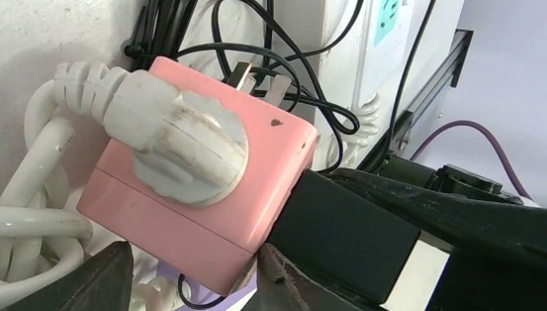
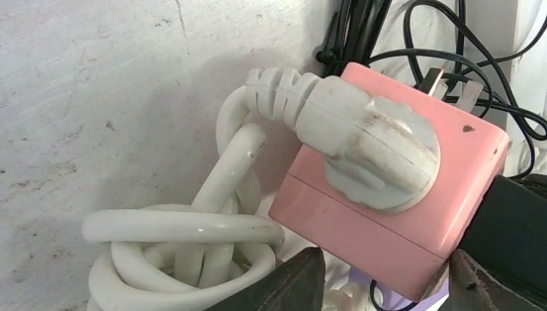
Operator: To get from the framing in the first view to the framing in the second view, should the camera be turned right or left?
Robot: left
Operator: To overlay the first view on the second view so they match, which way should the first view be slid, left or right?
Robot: right
